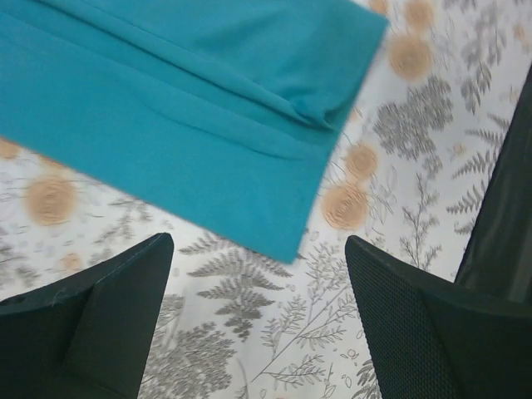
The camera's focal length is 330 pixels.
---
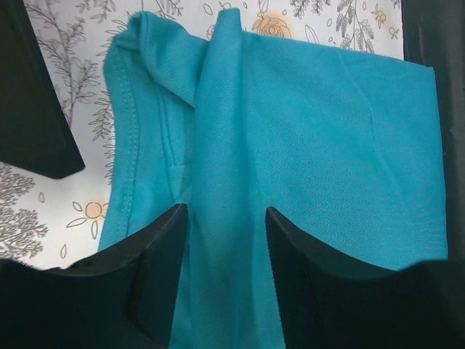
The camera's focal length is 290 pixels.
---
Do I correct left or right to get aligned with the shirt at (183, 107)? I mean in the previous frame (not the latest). Left.
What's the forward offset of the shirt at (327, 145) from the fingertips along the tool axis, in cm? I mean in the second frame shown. Around 4 cm.
